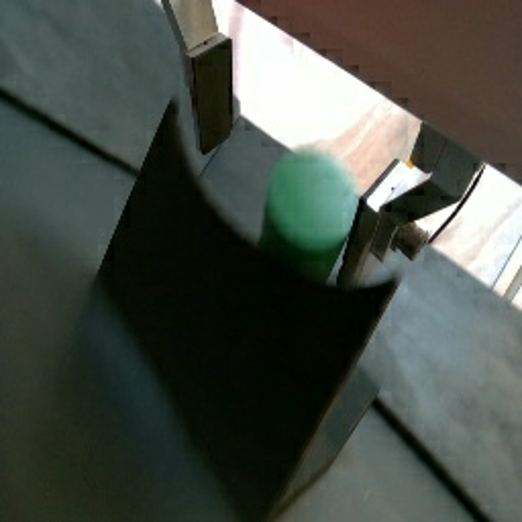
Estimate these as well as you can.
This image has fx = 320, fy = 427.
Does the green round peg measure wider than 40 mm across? No.
